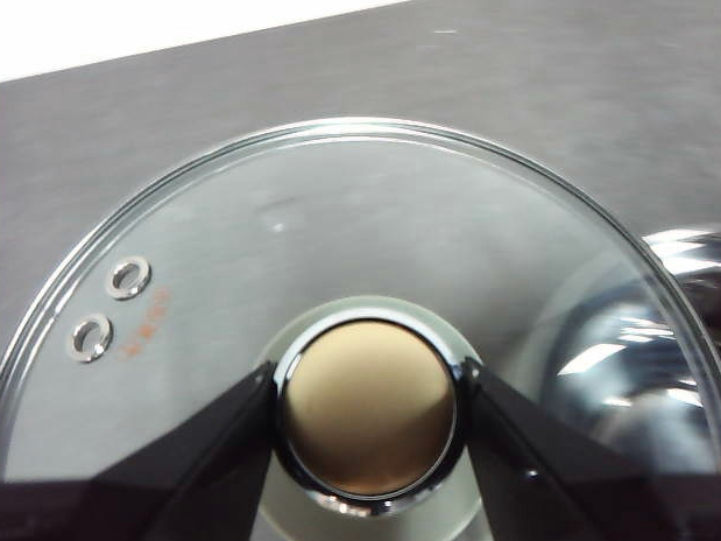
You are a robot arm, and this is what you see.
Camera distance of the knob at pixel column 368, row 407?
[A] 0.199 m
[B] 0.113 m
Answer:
B
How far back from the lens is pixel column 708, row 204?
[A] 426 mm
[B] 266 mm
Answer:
A
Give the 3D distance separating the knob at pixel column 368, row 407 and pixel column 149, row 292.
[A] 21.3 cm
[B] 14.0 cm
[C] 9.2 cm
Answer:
B
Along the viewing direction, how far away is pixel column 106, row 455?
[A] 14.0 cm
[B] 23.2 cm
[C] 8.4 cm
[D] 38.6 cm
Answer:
D
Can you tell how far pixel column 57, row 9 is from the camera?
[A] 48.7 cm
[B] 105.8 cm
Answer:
A
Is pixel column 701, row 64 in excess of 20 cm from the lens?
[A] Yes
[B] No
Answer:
A
